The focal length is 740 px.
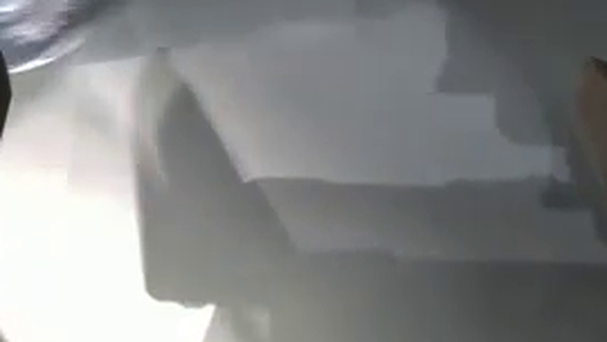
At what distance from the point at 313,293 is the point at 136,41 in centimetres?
7.6

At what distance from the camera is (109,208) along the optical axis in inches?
7.06

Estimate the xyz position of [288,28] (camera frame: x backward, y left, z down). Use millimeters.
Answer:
(-180, 4, -36)

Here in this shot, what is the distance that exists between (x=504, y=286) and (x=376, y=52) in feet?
0.204

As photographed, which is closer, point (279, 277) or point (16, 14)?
point (16, 14)

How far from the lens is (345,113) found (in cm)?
17.9

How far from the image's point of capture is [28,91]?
0.596ft

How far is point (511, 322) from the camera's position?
17.7 centimetres

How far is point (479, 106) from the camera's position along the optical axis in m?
0.179

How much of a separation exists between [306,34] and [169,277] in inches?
2.68

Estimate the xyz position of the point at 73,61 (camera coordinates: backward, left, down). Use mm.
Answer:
(-181, 59, -28)

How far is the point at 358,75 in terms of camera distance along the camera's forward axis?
180 millimetres

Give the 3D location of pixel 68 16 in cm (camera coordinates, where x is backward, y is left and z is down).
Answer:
(-15.6, 5.2, -3.4)

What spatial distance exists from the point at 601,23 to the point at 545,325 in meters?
0.073

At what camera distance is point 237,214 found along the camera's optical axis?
17.8 centimetres

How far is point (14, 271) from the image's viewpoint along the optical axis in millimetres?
179

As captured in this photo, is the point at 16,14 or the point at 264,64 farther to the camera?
the point at 264,64

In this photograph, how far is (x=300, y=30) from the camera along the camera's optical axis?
0.180 meters

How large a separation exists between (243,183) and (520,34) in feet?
0.249

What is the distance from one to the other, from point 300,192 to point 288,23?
0.042 m
